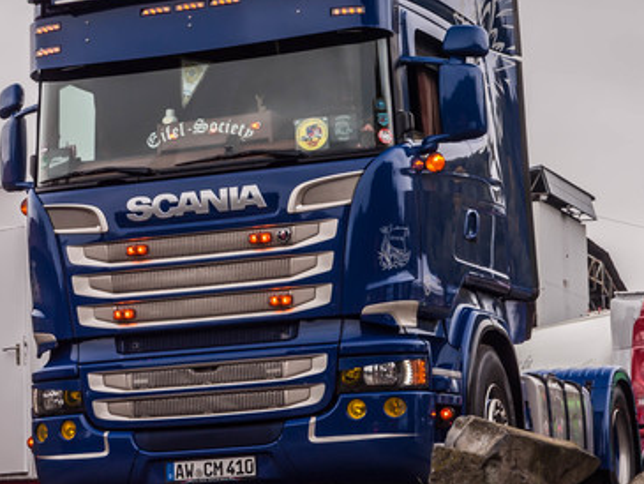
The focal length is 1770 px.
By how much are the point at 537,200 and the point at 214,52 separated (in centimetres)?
2753

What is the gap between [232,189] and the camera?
1080cm

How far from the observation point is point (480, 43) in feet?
37.1

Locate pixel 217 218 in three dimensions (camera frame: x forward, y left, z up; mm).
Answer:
(10814, 636, 145)

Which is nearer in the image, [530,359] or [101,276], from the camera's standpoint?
[101,276]

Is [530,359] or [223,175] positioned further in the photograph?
[530,359]

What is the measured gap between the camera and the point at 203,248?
10895mm

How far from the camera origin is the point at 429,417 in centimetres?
1085

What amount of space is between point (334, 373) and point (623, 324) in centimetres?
1879

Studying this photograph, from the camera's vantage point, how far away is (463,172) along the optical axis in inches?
461

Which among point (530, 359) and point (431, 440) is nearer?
point (431, 440)

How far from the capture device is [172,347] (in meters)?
11.0

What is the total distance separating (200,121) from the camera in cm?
1111

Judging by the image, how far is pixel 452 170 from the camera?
11.5 meters

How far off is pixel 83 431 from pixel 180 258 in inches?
51.3

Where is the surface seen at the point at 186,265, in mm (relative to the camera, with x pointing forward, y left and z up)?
(10910, 838, -147)

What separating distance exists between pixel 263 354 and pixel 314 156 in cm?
125

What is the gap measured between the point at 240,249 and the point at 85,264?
3.37 feet

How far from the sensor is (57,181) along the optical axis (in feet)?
37.2

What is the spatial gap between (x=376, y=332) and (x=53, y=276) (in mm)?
2095

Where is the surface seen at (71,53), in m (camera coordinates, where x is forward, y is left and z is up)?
(11.51, 1.64, 1.23)
